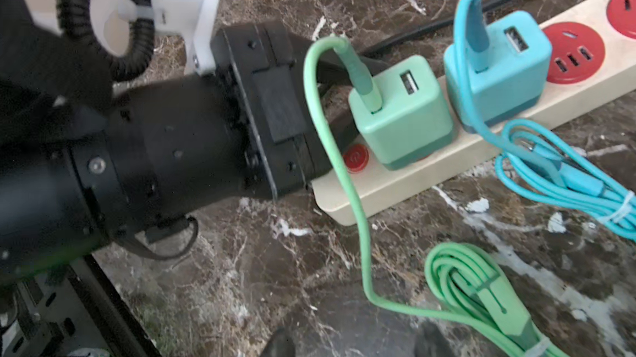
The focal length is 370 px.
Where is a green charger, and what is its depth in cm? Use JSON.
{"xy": [404, 115], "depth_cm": 16.7}
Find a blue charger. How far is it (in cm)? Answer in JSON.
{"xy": [501, 76], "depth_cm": 15.6}
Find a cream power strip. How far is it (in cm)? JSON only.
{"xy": [628, 53], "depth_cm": 18.5}
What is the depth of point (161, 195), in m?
0.142
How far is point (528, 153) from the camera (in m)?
0.177
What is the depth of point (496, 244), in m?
0.197
